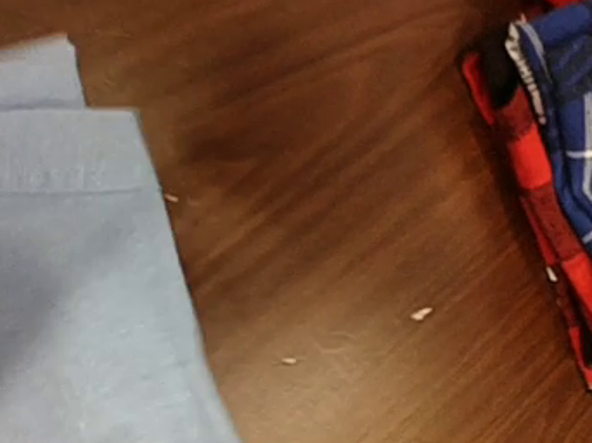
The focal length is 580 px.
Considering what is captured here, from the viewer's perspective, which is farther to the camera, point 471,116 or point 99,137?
point 471,116

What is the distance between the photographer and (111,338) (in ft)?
0.602

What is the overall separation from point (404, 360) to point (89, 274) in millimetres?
129

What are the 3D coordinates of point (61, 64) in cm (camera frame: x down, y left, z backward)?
(-5.2, 7.8, -17.9)

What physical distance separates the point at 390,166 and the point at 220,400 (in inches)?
4.41

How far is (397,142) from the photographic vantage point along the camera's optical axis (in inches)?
9.18

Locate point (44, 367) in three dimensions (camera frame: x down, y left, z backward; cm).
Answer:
(4.6, 8.2, -17.3)

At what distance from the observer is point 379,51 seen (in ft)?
0.759

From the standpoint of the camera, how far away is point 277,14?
0.697 feet

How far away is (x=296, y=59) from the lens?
21.5 centimetres

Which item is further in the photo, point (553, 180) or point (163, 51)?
point (553, 180)

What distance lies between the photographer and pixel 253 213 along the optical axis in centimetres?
20.6

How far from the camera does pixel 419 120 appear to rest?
0.782 feet

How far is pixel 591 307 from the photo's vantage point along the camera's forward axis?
0.243 metres

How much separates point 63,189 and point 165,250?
0.040m

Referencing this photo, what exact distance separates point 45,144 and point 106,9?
5.1 centimetres

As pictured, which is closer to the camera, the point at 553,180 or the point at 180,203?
the point at 180,203

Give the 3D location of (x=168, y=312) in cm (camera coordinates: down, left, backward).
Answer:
(3.0, 4.3, -19.2)

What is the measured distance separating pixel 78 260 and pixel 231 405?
0.073 m

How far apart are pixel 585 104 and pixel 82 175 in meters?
0.195

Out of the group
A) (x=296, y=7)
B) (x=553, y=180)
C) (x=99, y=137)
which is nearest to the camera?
(x=99, y=137)

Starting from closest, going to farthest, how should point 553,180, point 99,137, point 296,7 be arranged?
point 99,137 < point 296,7 < point 553,180

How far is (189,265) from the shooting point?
0.642 ft
